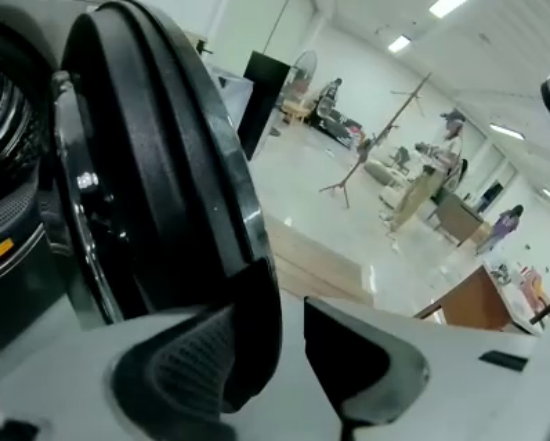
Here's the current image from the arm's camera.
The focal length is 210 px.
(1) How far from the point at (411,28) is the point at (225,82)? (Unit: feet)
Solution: The direct distance between the point at (225,82) and the point at (411,28) works out to 13.3 feet.
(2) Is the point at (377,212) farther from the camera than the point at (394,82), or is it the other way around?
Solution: For the point at (377,212) versus the point at (394,82), the deeper object is the point at (394,82).
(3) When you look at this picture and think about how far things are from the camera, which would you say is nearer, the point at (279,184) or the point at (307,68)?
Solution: Of the point at (279,184) and the point at (307,68), nearest the camera position is the point at (279,184).
